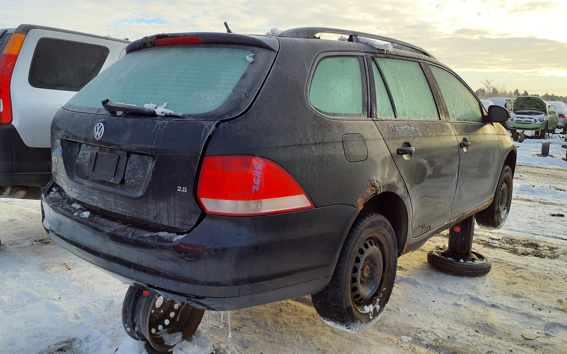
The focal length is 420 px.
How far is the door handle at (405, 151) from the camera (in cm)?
230.8
